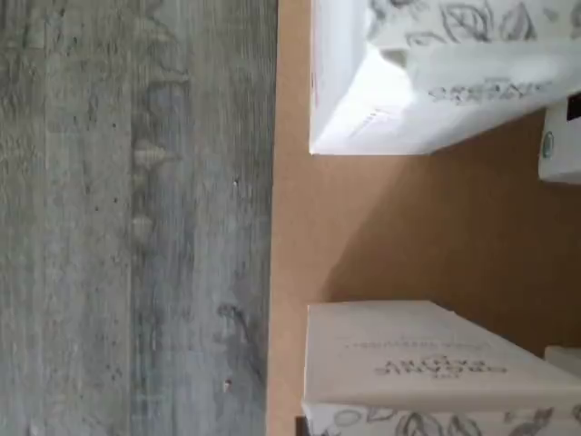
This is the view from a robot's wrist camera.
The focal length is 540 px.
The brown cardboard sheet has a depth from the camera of 30 cm.
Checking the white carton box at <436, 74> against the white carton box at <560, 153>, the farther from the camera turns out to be the white carton box at <560, 153>.
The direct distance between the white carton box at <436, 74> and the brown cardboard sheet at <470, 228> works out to 19 cm.
